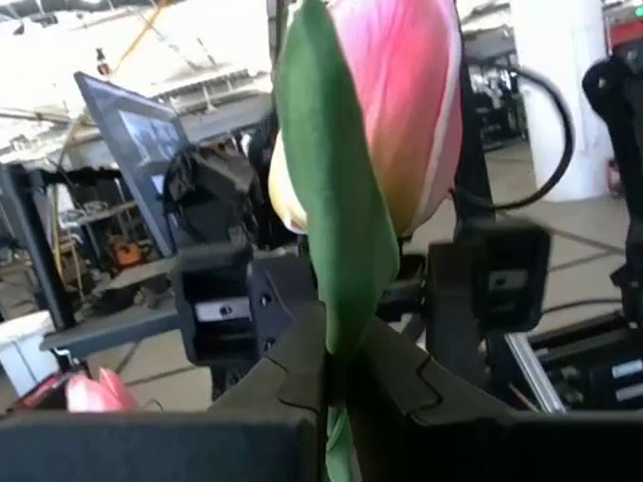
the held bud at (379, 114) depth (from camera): 9.2cm
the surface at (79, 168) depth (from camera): 102.8cm
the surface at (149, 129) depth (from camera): 112.1cm
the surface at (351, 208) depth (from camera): 7.3cm
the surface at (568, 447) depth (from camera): 3.6cm
